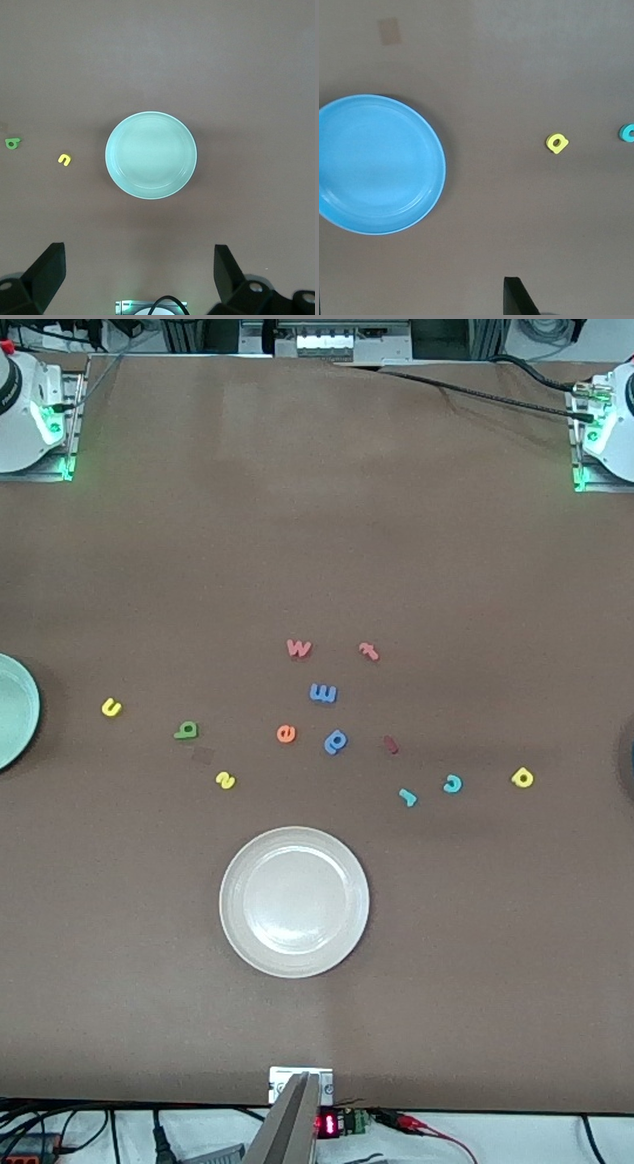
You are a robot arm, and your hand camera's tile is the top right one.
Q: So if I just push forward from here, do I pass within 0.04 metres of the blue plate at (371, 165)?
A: no
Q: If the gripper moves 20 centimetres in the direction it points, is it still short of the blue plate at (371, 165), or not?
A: yes
